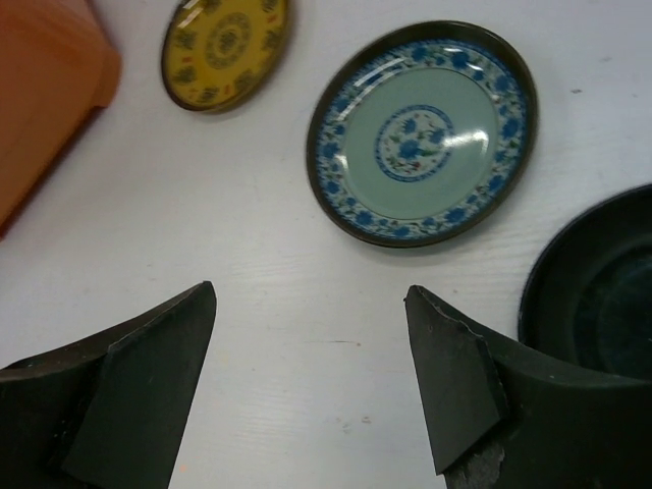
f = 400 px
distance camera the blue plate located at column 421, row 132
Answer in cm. 26.2 centimeters.
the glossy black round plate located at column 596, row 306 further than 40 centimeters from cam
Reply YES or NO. NO.
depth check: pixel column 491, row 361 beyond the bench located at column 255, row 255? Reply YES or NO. NO.
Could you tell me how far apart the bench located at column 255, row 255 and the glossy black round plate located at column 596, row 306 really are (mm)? 228 millimeters.
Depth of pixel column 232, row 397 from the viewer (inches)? 12.1 inches.
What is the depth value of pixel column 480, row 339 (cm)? 9.2 centimeters.
